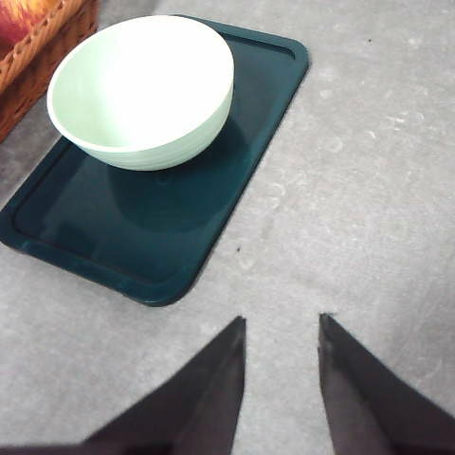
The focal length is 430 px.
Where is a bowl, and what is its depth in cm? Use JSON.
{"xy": [141, 94], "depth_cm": 35.8}
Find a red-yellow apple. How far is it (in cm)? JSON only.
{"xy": [12, 18], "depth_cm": 36.4}
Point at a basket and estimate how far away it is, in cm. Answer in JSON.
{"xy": [6, 92], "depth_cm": 34.4}
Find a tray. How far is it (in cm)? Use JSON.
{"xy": [133, 231], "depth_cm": 31.4}
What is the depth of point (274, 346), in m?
0.273
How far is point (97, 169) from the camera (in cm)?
34.4
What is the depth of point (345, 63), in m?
0.388
